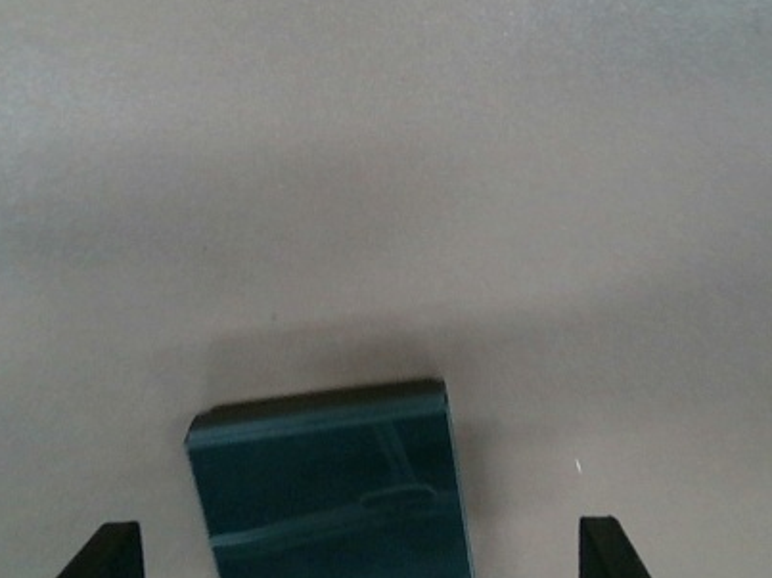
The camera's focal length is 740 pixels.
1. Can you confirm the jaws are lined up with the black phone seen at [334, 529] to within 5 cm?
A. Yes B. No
A
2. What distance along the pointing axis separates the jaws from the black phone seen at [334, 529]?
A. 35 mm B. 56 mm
A
